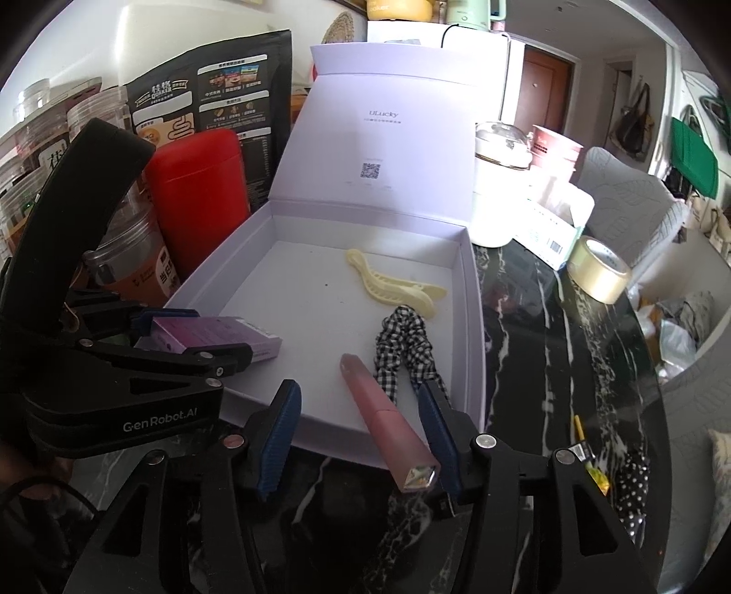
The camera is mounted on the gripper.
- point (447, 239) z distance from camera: 277 mm
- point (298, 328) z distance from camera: 236 mm
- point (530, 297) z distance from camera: 281 mm
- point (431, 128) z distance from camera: 270 mm
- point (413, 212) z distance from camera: 270 mm
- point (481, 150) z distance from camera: 264 mm
